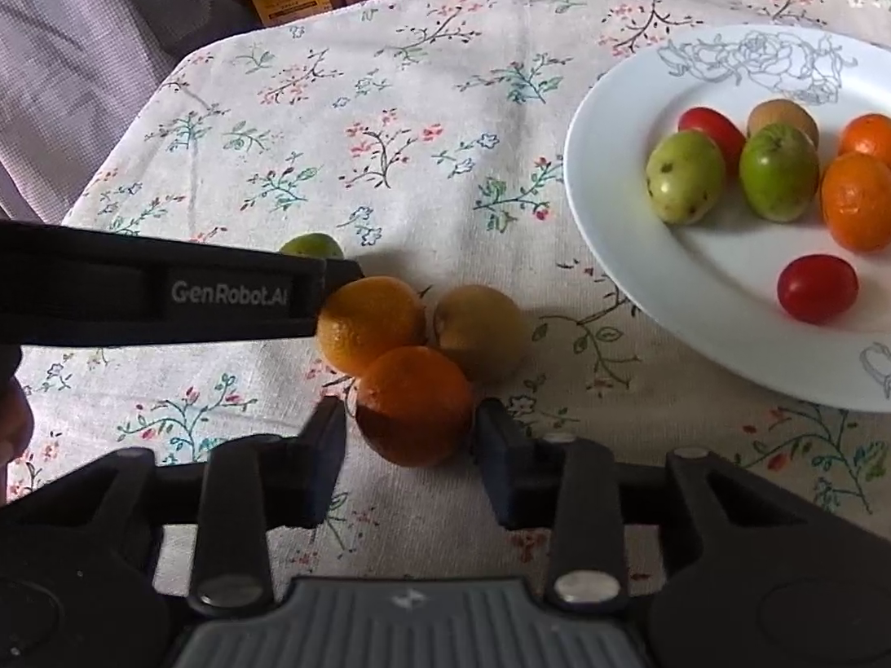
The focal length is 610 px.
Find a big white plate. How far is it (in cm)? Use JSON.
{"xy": [611, 209], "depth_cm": 19.4}
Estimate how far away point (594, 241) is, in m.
0.183
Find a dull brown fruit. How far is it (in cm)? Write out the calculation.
Pixel: (482, 329)
Opposite edges: (444, 294), (518, 366)
Apparent size = sqrt((518 - 444)^2 + (366 - 294)^2) = 103 px
Real size: about 3.0 cm
Depth = focal length * real size / apparent size = 610 * 3.0 / 103 = 17.8 cm
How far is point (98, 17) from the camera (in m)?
0.471
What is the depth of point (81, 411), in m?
0.216
